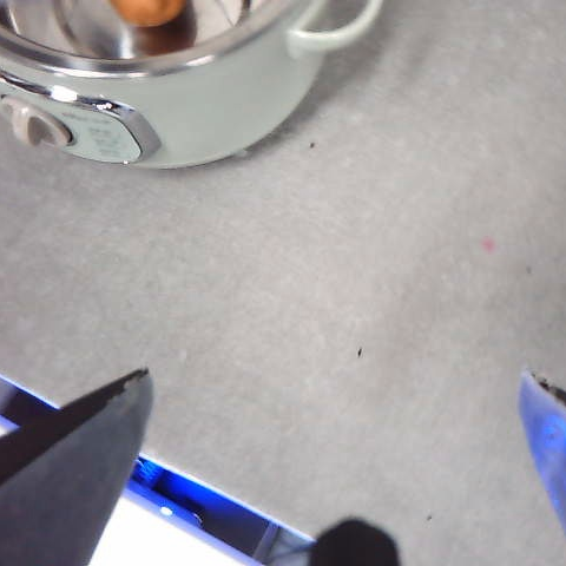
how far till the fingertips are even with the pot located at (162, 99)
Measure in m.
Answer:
0.195
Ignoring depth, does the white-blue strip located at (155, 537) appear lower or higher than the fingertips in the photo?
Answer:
Lower.
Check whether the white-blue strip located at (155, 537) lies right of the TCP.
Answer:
No.
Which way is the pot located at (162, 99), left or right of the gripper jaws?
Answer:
left
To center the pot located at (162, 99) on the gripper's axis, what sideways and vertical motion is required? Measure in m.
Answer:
0.101 to the left / 0.059 up
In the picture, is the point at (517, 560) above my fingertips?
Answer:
No.
